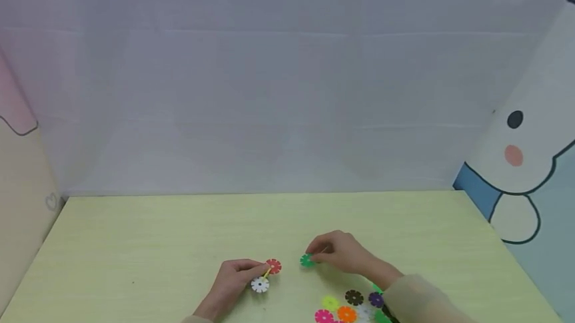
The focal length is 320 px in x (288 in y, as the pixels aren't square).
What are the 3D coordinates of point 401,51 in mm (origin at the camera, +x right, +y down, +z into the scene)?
(213, -229, 681)

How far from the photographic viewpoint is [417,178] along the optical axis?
82.3 centimetres

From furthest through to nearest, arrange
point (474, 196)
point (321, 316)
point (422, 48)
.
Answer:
point (474, 196) → point (422, 48) → point (321, 316)

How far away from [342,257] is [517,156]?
42.8 cm

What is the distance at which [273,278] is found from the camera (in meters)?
0.611

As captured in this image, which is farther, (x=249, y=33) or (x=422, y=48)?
(x=422, y=48)

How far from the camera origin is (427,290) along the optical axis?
1.487 ft

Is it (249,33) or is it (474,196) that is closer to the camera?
(249,33)

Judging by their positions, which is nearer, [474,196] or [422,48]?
[422,48]

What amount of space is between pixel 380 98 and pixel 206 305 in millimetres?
557

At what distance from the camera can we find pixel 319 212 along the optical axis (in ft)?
2.517

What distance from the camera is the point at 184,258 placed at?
62.1 cm

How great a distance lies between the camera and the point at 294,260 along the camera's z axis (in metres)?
0.634

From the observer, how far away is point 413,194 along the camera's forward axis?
0.828m

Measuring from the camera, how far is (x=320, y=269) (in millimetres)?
627

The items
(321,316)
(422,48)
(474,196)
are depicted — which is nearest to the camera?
(321,316)

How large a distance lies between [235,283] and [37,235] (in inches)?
17.94

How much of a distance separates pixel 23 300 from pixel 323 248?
0.585 m

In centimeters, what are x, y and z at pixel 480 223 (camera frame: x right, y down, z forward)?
(41.8, 15.4, 76.1)

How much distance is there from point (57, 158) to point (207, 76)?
0.424 m

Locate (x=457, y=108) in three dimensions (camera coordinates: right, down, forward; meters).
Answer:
(0.356, -0.120, 0.762)

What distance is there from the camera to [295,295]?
581mm

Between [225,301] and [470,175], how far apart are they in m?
0.649
